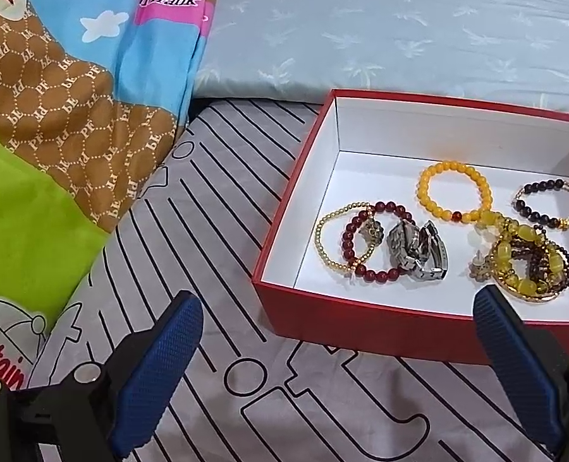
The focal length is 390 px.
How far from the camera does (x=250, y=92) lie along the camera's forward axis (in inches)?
15.11

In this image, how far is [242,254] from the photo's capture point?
280 mm

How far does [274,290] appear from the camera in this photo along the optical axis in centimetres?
18.6

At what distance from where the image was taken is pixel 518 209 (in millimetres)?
261

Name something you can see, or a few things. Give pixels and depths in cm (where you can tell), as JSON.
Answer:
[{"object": "dark red bead bracelet", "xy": [370, 245]}, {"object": "thin gold-bead bracelet", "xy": [327, 245]}, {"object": "yellow round-bead bracelet", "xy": [451, 187]}, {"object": "folded silver metal-link watch", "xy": [416, 250], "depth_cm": 24.1}, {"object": "grey striped bedsheet", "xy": [336, 454], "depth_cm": 18.6}]

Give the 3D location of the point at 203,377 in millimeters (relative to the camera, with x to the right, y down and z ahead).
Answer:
(-52, 91, 226)

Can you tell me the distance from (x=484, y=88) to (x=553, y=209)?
5.35 inches

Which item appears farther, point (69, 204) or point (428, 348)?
point (69, 204)

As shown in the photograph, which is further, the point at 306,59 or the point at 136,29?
the point at 136,29

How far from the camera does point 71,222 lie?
0.325m

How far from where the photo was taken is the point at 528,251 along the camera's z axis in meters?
0.230

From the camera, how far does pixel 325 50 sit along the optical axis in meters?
0.387

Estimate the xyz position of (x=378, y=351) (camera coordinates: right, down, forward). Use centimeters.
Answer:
(5.3, 7.2, 21.6)

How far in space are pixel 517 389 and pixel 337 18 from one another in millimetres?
482

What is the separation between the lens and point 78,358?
0.794 feet

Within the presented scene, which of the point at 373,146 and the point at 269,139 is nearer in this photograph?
the point at 373,146

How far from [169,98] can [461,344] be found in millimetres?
358

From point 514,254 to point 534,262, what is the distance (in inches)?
0.63
